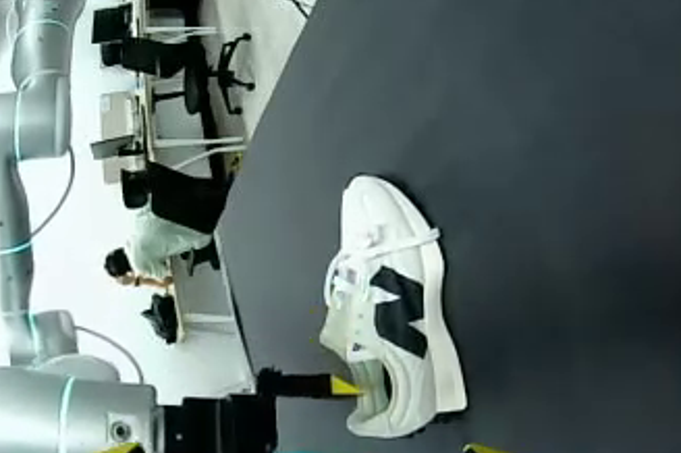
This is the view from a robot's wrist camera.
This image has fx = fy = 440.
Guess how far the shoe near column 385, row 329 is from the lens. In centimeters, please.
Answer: Approximately 42.5 cm.
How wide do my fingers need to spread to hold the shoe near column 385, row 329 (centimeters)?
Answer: The shoe near column 385, row 329: about 11.9 cm.
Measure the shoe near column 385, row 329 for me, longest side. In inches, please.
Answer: I'd put the shoe near column 385, row 329 at 11.1 in.
